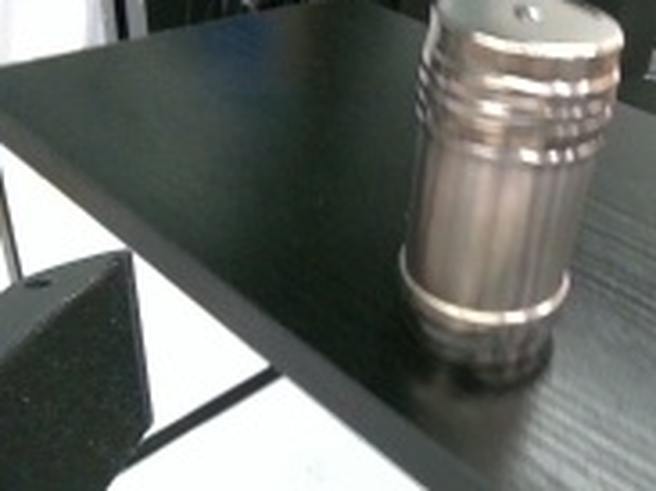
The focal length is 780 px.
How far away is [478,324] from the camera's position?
0.18 meters

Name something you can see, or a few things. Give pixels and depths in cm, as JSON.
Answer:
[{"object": "canister", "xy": [510, 177], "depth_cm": 15.4}]

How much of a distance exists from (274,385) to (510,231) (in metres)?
0.34

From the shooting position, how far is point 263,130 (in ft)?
0.93

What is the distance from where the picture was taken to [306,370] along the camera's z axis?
19.3cm

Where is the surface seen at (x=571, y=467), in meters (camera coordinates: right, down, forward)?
(0.051, 0.047, 0.158)

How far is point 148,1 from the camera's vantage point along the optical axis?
6.517 ft

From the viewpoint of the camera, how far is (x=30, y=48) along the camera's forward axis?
1794 millimetres

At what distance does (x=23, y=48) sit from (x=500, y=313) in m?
1.81

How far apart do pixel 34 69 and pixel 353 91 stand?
12.4 centimetres

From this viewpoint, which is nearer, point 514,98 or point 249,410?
point 514,98

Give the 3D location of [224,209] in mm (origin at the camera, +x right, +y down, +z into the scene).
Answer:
(-30, -11, 239)

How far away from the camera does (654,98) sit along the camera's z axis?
167.3 centimetres

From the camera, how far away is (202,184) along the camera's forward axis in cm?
25.0

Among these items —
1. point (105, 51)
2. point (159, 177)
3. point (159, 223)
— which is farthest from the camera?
point (105, 51)

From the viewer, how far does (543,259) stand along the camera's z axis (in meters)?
0.17

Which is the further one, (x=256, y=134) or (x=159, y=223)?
(x=256, y=134)

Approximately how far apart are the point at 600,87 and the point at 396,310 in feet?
0.27
